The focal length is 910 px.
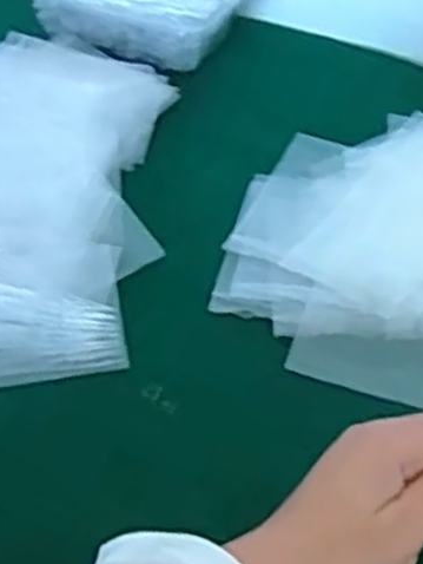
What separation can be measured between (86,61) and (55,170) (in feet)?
0.350

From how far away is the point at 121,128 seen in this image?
616mm

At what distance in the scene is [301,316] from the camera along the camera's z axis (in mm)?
521

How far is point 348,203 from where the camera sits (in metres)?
0.580

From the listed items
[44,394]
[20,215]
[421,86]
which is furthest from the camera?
[421,86]

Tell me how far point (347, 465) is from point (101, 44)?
44.0cm

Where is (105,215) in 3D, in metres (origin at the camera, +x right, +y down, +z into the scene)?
(-0.065, -0.041, 0.573)

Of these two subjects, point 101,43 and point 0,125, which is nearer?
point 0,125

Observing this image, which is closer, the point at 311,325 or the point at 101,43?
the point at 311,325

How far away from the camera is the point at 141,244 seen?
1.852 feet

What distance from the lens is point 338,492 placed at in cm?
37.0

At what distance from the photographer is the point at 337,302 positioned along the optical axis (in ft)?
1.719

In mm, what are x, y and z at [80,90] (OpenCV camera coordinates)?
(-88, -130, 631)

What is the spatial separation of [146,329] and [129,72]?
0.222 metres

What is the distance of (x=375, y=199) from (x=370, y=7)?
439mm

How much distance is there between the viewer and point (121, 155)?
60.4 centimetres

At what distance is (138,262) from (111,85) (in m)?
0.151

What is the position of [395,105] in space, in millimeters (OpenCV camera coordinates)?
(141, -136, 692)

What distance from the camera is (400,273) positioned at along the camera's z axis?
1.757ft

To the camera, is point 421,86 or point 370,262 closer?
point 370,262

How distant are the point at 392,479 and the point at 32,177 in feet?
1.063

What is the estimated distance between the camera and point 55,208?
57.6 centimetres

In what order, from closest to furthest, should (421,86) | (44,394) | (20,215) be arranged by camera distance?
(44,394) < (20,215) < (421,86)
